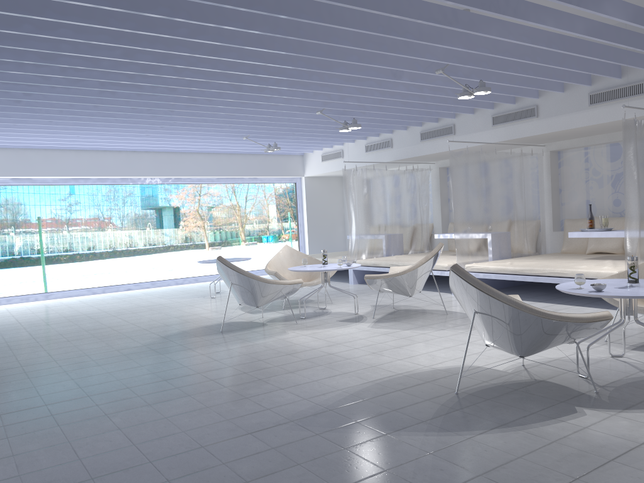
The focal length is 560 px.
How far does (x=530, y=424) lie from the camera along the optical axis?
273 centimetres

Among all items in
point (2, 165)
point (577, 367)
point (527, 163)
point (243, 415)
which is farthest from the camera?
point (2, 165)

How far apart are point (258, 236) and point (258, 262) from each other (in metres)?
0.62

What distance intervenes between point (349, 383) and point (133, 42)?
300cm

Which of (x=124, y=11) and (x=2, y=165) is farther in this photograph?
(x=2, y=165)

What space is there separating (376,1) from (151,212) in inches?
352

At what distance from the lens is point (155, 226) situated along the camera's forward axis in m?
11.8

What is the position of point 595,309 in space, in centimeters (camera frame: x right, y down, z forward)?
(279, 69, 567)

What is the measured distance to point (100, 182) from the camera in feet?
31.6

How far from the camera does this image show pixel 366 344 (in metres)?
4.66

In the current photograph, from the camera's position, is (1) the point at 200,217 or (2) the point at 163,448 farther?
(1) the point at 200,217

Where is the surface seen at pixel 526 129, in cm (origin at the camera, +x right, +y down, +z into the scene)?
(267, -146, 730)

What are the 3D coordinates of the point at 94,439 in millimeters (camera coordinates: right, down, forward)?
(-1165, 1011, 2850)

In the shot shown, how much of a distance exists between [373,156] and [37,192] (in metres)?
6.35

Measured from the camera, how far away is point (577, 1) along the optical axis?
12.9 ft

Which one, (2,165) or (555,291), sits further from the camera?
(2,165)

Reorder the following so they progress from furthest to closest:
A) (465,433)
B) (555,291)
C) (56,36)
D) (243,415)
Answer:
(555,291), (56,36), (243,415), (465,433)

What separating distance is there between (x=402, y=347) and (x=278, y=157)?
24.9 feet

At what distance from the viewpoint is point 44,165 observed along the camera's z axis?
9.01 m

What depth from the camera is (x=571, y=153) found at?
318 inches

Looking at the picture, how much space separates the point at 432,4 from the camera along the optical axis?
410cm

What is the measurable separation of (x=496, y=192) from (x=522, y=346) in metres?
4.79

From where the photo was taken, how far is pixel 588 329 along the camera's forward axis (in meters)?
3.05
